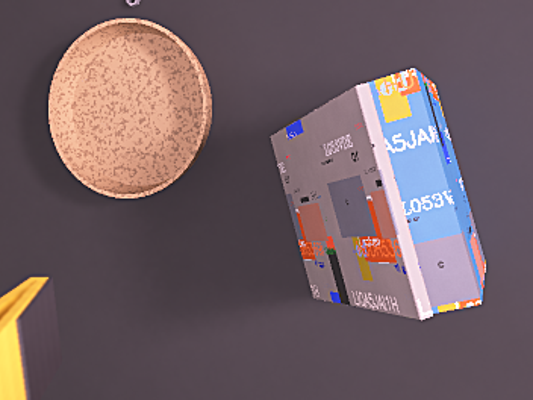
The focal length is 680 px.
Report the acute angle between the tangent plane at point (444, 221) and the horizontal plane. 0 degrees.
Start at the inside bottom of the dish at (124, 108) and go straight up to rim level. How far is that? 0.022 metres.
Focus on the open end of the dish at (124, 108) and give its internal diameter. 0.136 metres.
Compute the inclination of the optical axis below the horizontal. 70 degrees.
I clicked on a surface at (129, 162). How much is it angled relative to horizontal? 0 degrees.
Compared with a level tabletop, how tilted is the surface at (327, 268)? 55 degrees.
